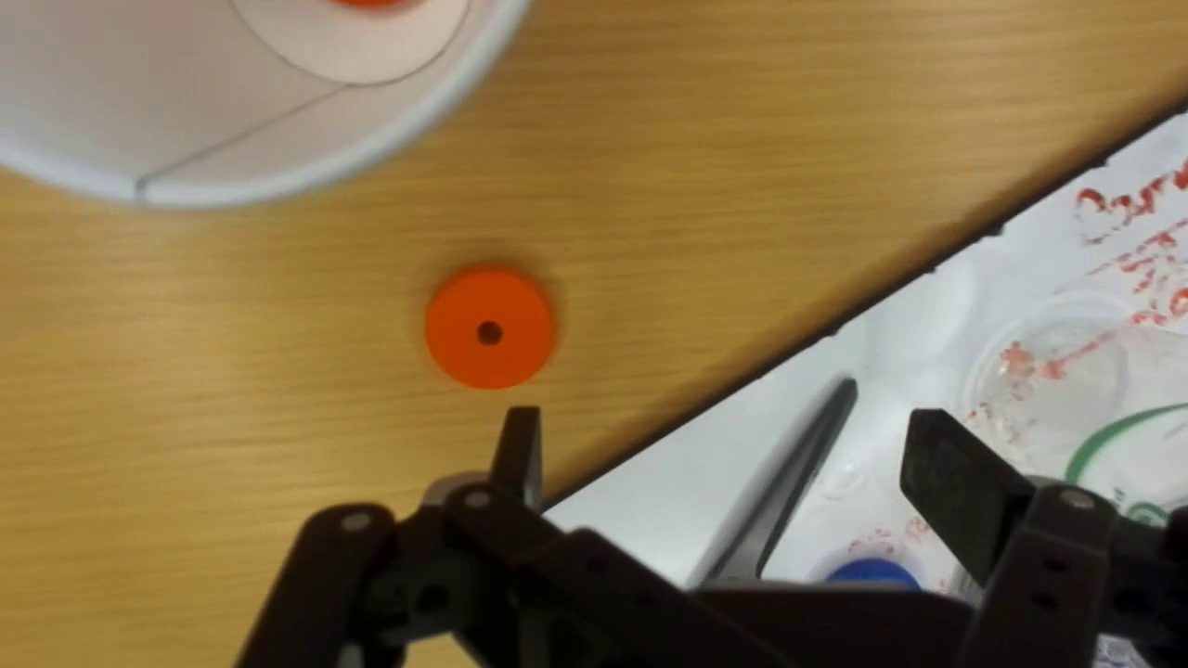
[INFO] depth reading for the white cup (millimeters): 95
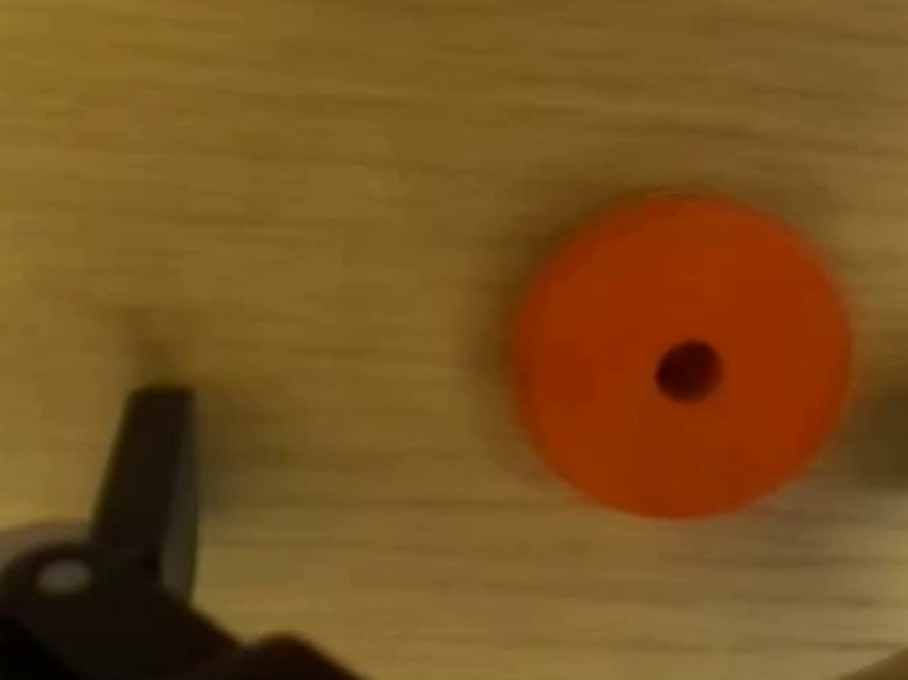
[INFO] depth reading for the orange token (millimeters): 152
